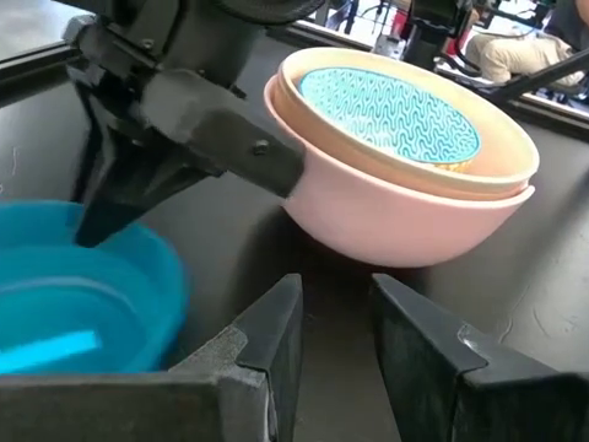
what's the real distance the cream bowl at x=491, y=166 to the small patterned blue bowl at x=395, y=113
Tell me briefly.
Straight line: 0.081 m.
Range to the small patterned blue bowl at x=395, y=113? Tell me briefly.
Maybe 0.308 m.
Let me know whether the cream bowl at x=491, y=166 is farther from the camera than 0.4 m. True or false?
false
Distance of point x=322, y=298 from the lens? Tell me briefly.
Maybe 0.258 m.
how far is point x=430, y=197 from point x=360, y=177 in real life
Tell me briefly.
Roughly 0.036 m.
